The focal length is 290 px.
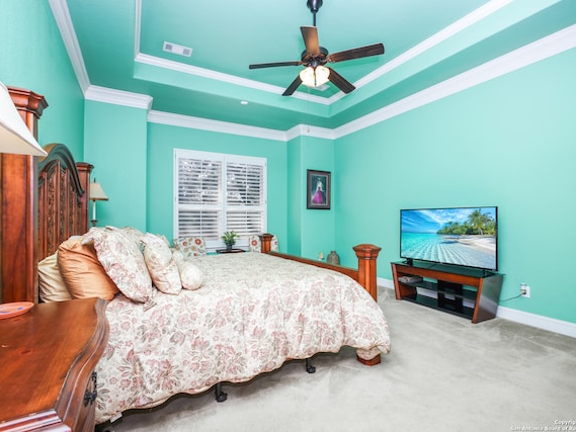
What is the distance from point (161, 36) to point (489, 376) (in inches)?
171

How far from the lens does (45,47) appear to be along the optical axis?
2.00 metres

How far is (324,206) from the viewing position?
18.4 feet

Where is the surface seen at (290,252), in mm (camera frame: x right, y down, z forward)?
(27, 712, 5701)

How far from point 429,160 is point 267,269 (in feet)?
9.71

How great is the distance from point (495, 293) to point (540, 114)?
1929 mm

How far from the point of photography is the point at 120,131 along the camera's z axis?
3839 millimetres

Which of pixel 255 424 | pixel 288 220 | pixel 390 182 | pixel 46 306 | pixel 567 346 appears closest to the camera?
pixel 46 306

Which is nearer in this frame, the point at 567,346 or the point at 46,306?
the point at 46,306

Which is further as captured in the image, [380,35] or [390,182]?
[390,182]

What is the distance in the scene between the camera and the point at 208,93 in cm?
395

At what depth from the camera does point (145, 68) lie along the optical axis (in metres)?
3.52

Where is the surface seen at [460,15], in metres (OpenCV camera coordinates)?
(1.73, -2.03, 3.04)

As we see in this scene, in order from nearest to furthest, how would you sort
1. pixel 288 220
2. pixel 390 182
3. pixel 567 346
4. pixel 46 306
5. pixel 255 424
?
pixel 46 306 < pixel 255 424 < pixel 567 346 < pixel 390 182 < pixel 288 220

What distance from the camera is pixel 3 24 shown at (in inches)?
52.7

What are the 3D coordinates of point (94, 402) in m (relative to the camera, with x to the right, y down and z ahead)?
(-0.58, 0.55, 0.84)

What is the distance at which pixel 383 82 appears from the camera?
398 centimetres

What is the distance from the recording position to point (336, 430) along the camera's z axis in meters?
1.60

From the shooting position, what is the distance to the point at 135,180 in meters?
3.91

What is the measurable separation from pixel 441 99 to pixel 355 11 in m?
1.79

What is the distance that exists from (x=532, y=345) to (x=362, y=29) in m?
3.48

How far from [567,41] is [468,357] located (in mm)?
3093

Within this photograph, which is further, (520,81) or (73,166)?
(520,81)
